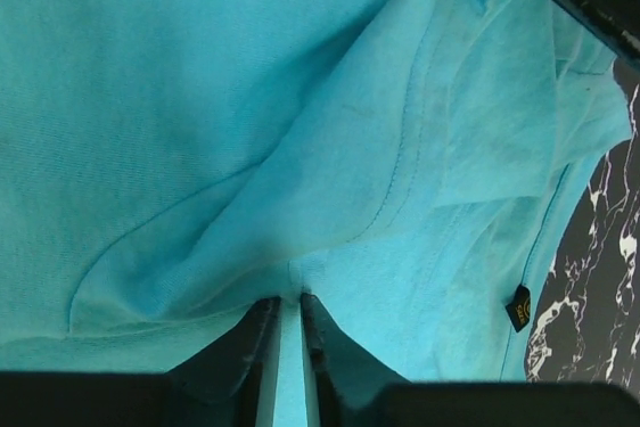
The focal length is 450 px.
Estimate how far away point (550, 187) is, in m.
0.208
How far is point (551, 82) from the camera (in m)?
0.158
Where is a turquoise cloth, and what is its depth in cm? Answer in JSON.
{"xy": [166, 149], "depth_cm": 11.2}
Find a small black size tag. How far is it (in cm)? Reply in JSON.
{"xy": [517, 309], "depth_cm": 21.9}
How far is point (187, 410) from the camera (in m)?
0.042
